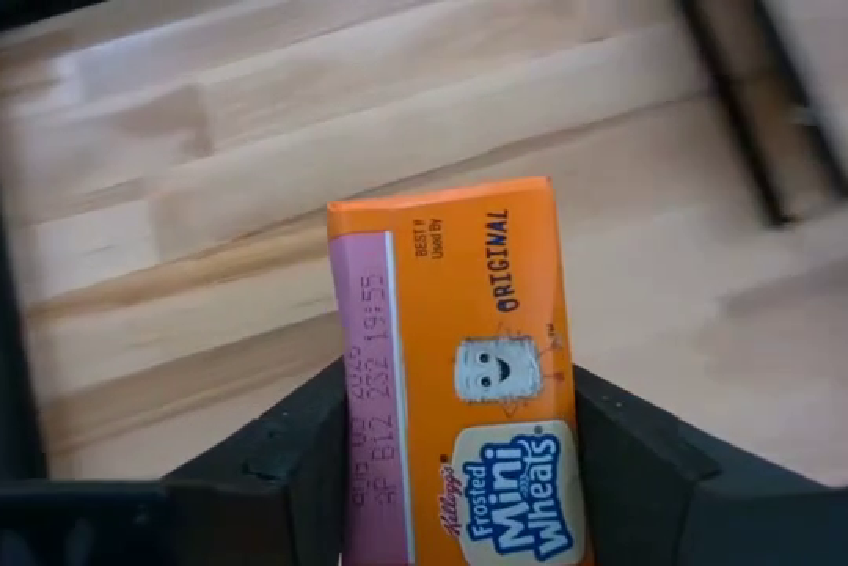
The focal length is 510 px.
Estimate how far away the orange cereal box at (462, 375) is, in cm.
8.5
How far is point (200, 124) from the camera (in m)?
0.243
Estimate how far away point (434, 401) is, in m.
0.083
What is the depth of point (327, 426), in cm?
7.5
